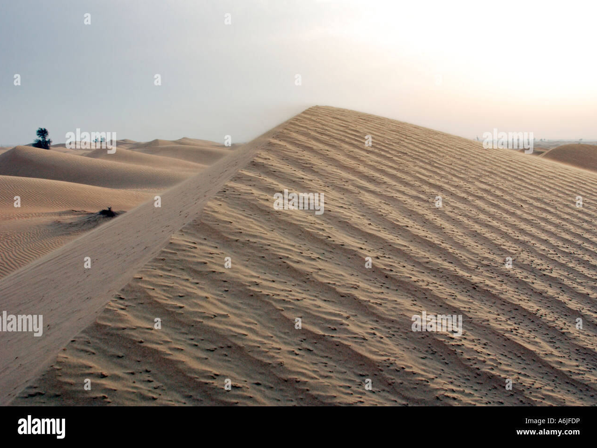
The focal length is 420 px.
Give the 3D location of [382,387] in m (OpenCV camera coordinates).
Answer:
(0.51, 0.99, 2.55)

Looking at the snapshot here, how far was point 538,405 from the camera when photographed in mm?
2706

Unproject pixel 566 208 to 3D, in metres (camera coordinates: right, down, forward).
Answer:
(4.27, -0.24, 6.67)

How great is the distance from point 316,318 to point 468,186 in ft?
14.7

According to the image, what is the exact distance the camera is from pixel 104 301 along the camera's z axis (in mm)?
2839

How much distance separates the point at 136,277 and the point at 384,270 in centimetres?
208

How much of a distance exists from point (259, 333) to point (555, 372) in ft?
7.22

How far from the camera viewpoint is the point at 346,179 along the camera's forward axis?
547cm

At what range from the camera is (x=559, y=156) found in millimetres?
22054

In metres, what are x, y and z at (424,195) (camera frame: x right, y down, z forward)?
(1.71, -0.39, 5.67)

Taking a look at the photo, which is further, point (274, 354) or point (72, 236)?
point (72, 236)

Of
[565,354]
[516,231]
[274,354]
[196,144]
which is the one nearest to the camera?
[274,354]

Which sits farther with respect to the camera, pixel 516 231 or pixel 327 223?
pixel 516 231

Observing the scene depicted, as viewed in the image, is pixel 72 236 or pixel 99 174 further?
pixel 99 174

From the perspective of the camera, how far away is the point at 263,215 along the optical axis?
4.10 metres

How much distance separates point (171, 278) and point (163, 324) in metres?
0.49

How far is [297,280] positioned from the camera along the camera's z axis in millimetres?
3311

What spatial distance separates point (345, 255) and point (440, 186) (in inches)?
116

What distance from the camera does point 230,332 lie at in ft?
8.65

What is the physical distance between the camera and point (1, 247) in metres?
10.5

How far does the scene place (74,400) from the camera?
2065 mm

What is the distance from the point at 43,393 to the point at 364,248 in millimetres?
2780

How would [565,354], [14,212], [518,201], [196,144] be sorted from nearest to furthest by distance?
[565,354]
[518,201]
[14,212]
[196,144]
